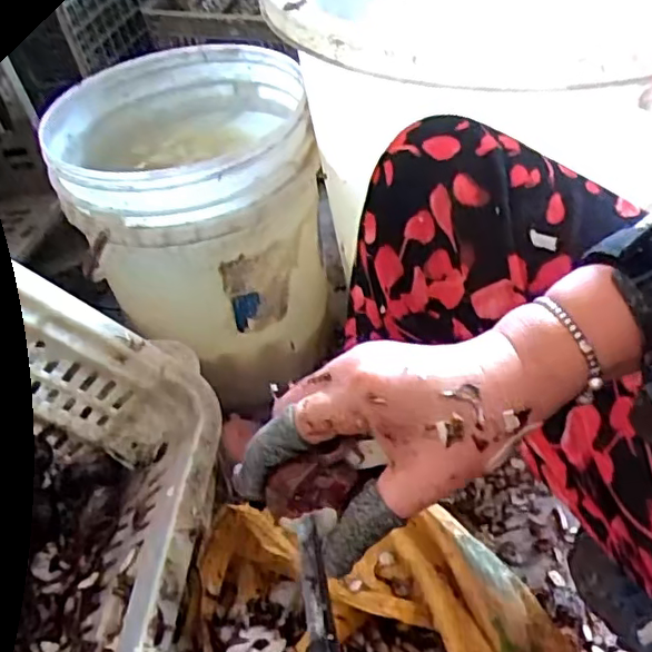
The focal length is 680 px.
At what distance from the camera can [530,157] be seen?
449 mm

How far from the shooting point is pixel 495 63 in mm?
994

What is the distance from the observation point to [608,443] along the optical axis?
39.5 cm

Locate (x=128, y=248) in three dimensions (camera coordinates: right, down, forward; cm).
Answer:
(-20.4, -8.0, 70.4)

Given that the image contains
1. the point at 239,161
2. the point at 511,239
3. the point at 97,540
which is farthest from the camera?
the point at 239,161

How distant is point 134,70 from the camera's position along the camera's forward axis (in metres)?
0.851

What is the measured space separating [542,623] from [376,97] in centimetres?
40.3

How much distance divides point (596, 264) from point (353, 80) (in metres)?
0.288

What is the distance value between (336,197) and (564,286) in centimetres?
42.4

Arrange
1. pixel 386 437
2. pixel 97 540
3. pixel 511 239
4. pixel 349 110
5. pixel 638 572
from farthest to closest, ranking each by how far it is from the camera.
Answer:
1. pixel 349 110
2. pixel 97 540
3. pixel 511 239
4. pixel 638 572
5. pixel 386 437

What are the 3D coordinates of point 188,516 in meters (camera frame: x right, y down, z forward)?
(-0.086, 0.120, 0.428)

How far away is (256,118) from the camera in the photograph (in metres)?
0.886

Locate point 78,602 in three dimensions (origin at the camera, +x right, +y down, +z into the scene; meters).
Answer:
(-0.165, 0.184, 0.454)

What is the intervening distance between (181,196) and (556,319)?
1.465 ft

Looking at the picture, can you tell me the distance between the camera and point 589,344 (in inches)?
11.70

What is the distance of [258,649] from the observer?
475 millimetres

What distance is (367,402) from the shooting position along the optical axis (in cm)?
28.8

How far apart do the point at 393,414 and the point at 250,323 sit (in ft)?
1.727

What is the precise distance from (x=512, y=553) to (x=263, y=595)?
31.2 cm

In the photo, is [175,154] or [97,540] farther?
[175,154]

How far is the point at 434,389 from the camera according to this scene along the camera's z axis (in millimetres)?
290

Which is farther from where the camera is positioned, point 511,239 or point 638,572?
point 511,239

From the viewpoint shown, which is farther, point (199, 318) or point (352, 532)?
point (199, 318)
